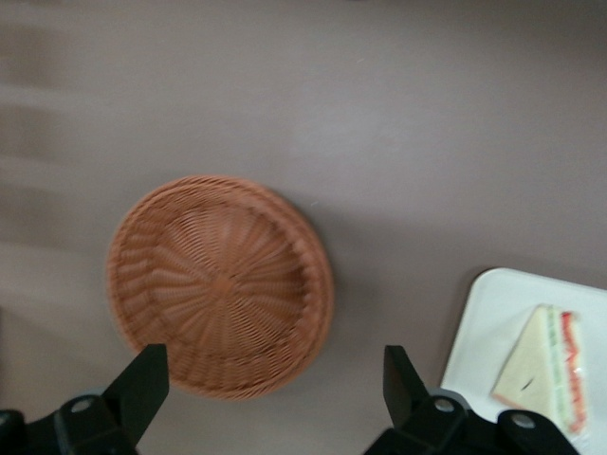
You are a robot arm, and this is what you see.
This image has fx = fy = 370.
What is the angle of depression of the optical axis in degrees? around 79 deg
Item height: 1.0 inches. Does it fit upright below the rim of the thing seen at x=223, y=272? yes
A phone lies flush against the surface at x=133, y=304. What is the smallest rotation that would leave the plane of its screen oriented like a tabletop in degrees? around 58 deg
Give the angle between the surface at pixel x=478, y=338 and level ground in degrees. around 0 deg
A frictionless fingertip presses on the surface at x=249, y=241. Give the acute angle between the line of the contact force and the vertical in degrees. around 2 deg
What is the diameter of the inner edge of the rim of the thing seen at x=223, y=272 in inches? around 10.8 inches
